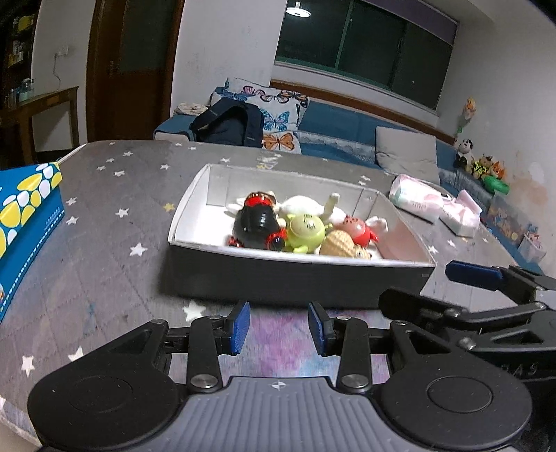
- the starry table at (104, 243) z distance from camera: 28.5 cm
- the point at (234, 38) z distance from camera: 147.7 cm
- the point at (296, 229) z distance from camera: 31.1 cm
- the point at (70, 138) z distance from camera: 171.7 cm
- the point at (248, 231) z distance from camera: 28.7 cm
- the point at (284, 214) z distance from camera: 35.0 cm
